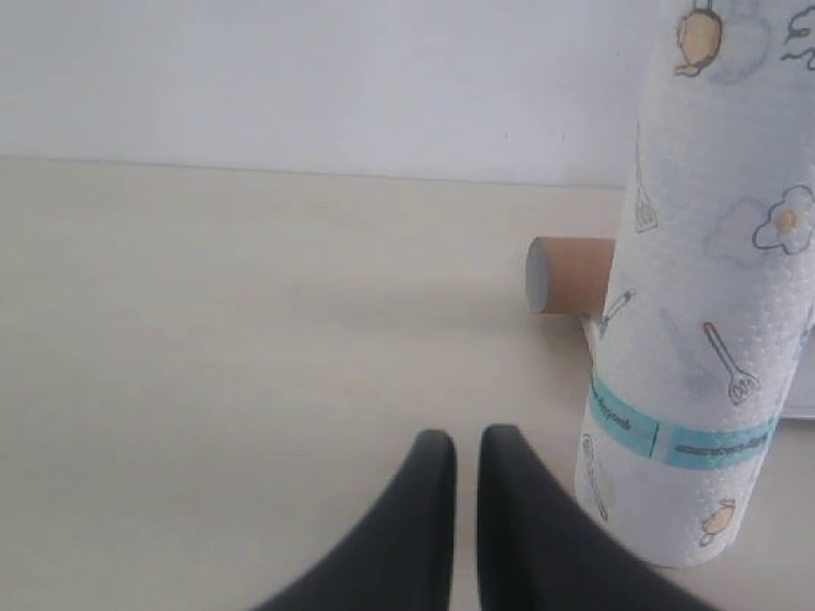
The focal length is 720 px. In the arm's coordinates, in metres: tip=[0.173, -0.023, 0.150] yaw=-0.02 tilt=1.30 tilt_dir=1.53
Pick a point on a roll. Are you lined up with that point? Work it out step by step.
Roll: pixel (734, 266)
Spot straight below the gripper: below the picture
Gap right in the picture: about 0.092 m
Gap up in the picture: about 0.133 m
Picture right, in the arm's axes = (cos(yaw), sin(yaw)) = (cos(-0.02), sin(-0.02)) = (1.000, -0.020)
Picture up, in the arm's axes = (-sin(yaw), cos(yaw)) = (0.020, 1.000)
Move = gap right * picture right + gap up * picture up = 0.092 * (1.000, -0.020) + 0.133 * (0.020, 1.000) = (0.095, 0.131) m
Goal = tip + move = (0.173, -0.023) + (0.095, 0.131) = (0.268, 0.108) m
Length of the move = sqrt(0.095^2 + 0.131^2) = 0.162 m
Lined up (within 0.02 m)? 0.162 >= 0.02, so no
